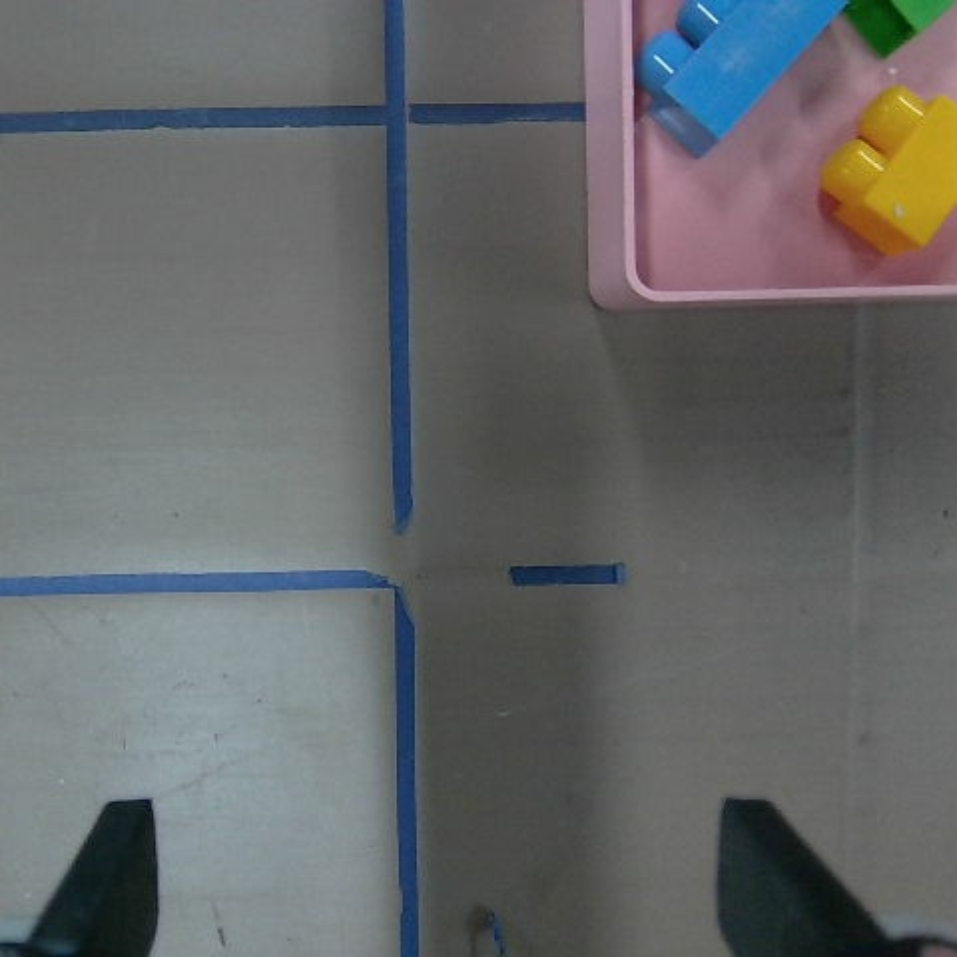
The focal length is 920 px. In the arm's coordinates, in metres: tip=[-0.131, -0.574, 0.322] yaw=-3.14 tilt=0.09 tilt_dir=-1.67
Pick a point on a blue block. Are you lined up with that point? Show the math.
Blue block: pixel (736, 60)
Where the gripper would land: (395, 578)
Offset right in the picture ≈ 0.165 m
Offset up in the picture ≈ 0.248 m
Picture right, in the arm's axes = (cos(yaw), sin(yaw)) = (cos(-3.14), sin(-3.14)) = (-1.000, -0.002)
Picture up, in the arm's axes = (-sin(yaw), cos(yaw)) = (0.002, -1.000)
Move = offset right * picture right + offset up * picture up = 0.165 * (-1.000, -0.002) + 0.248 * (0.002, -1.000) = (-0.165, -0.248) m
New position = tip + move = (-0.131, -0.574) + (-0.165, -0.248) = (-0.296, -0.822) m
Length of the move = sqrt((-0.165)^2 + (-0.248)^2) = 0.298 m
Lined up (within 0.02 m)? 0.298 >= 0.02, so no
